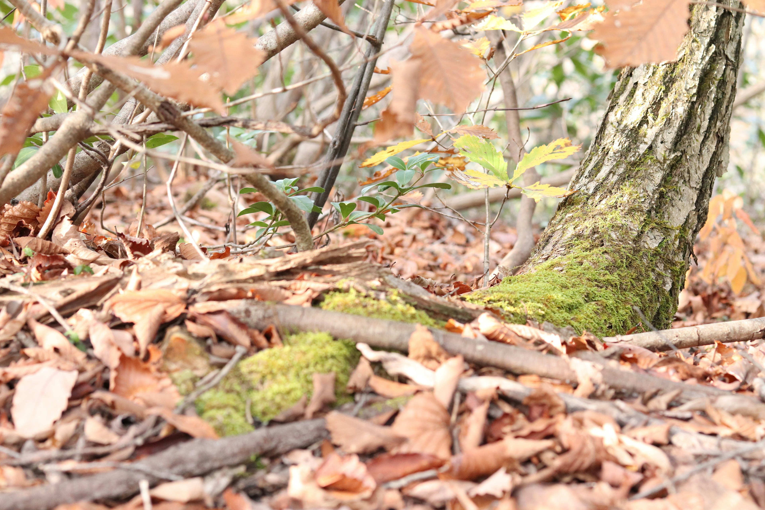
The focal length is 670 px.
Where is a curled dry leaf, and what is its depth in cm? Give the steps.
Position in the image: (359, 434)
Edges: (327, 426), (401, 443)
Size in pixels = √((401 - 327)² + (443 - 426)²) = 76 px
True size ≈ 6.8 cm
Distance from the camera = focal length × true size / size in pixels = 670 × 6.8 / 76 = 59.9 cm
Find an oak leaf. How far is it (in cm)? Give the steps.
Position in the image: (226, 56)
Edges: (196, 32), (252, 76)
Size in pixels = √((252 - 196)² + (76 - 32)²) = 71 px
True size ≈ 6.2 cm
Distance from the camera = focal length × true size / size in pixels = 670 × 6.2 / 71 = 58.5 cm
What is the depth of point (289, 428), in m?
0.619
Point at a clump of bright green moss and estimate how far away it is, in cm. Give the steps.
Position in the image: (276, 380)
Edges: (200, 415), (354, 345)
Size in pixels = √((354 - 200)² + (415 - 345)²) = 169 px
True size ≈ 16.7 cm
Distance from the camera = focal length × true size / size in pixels = 670 × 16.7 / 169 = 66.2 cm
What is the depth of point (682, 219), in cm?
110.0
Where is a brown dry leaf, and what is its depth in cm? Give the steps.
Position in the image: (165, 79)
Edges: (75, 51), (225, 108)
Size in pixels = √((225 - 75)² + (108 - 51)²) = 160 px
True size ≈ 13.5 cm
Distance from the camera = focal length × true size / size in pixels = 670 × 13.5 / 160 = 56.5 cm
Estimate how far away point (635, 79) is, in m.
1.170
